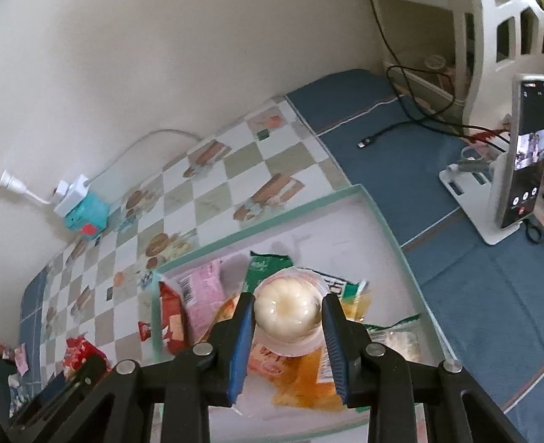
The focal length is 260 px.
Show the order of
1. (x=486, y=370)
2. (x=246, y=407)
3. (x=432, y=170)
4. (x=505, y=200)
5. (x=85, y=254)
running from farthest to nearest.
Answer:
(x=85, y=254), (x=432, y=170), (x=246, y=407), (x=505, y=200), (x=486, y=370)

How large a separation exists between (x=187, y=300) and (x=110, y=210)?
0.409m

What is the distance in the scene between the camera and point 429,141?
1.006 ft

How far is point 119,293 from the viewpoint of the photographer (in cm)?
37.8

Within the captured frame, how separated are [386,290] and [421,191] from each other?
13.1cm

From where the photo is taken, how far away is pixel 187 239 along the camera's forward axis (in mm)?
377

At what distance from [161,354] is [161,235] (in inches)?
7.90

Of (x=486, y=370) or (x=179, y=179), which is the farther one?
(x=179, y=179)

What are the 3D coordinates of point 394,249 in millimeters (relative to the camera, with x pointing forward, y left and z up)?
(234, -119, -27)

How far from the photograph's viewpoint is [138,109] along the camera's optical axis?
0.424m

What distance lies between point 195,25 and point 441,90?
43.9 cm

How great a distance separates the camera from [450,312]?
0.644 ft

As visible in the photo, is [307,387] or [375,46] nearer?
[307,387]

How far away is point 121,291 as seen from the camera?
0.379 meters

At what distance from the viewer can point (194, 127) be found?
1.624ft

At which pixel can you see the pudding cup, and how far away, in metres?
(287,308), 0.107 metres

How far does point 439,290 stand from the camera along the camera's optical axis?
0.212 m

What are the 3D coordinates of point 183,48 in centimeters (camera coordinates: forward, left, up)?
(37.0, 16.1, 30.8)
